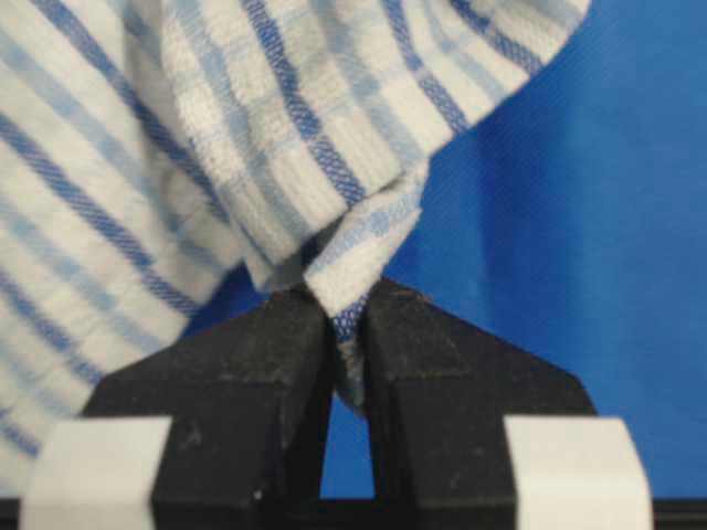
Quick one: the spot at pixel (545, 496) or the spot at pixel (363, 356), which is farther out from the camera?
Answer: The spot at pixel (363, 356)
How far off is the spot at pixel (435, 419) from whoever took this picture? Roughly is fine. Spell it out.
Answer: Eighty-three millimetres
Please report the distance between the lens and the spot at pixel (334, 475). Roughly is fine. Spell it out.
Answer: One hundred ninety-three millimetres
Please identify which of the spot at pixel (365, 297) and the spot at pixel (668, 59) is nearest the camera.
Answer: The spot at pixel (365, 297)
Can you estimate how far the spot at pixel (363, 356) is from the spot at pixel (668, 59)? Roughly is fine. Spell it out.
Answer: One hundred thirty-four millimetres
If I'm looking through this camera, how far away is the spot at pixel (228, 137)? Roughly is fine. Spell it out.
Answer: One hundred forty-two millimetres
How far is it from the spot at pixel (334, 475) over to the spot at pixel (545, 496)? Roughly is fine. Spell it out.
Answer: One hundred thirty-two millimetres
